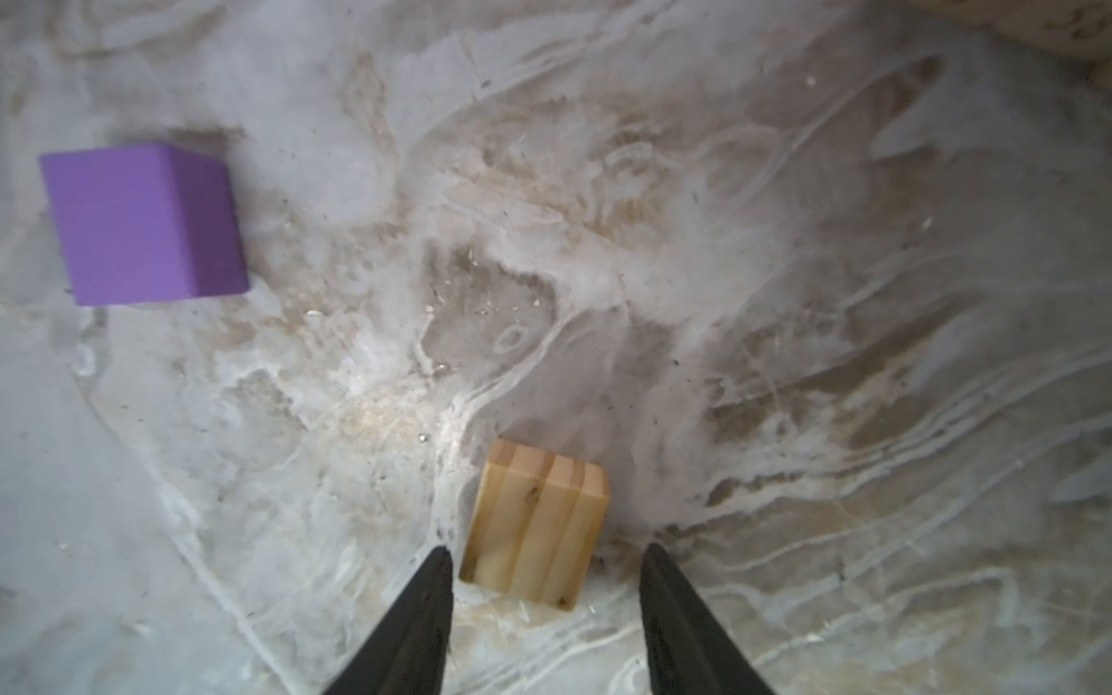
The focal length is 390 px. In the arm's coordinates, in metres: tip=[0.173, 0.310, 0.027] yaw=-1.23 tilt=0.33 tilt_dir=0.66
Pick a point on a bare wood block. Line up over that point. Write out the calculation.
Bare wood block: at (536, 520)
Going straight down, the gripper lands at: (543, 567)
Offset right in the picture ≈ -0.002 m
Offset up in the picture ≈ 0.013 m
Picture right, in the arm's axes = (cos(yaw), sin(yaw)) = (cos(-1.23), sin(-1.23)) = (0.334, -0.942)
Picture up, in the arm's axes = (-sin(yaw), cos(yaw)) = (0.942, 0.334)
Move = offset right · picture right + offset up · picture up = -0.002 · (0.334, -0.942) + 0.013 · (0.942, 0.334) = (0.012, 0.006) m
Target = tip + move = (0.173, 0.310) + (0.012, 0.006) = (0.185, 0.316) m
Distance to move = √(0.012² + 0.006²) = 0.013 m
Lined up already (within 0.02 m)? 0.013 < 0.02, so yes
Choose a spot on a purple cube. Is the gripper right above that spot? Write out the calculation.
Purple cube: at (143, 226)
Going straight down, the gripper lands at: (543, 567)
Offset right in the picture ≈ -0.083 m
Offset up in the picture ≈ 0.075 m
Picture right, in the arm's axes = (cos(yaw), sin(yaw)) = (cos(-1.23), sin(-1.23)) = (0.334, -0.942)
Picture up, in the arm's axes = (-sin(yaw), cos(yaw)) = (0.942, 0.334)
Move = offset right · picture right + offset up · picture up = -0.083 · (0.334, -0.942) + 0.075 · (0.942, 0.334) = (0.043, 0.103) m
Target = tip + move = (0.173, 0.310) + (0.043, 0.103) = (0.216, 0.413) m
Distance to move = √(0.043² + 0.103²) = 0.112 m
Lined up (within 0.02 m)? 0.112 ≥ 0.02, so no
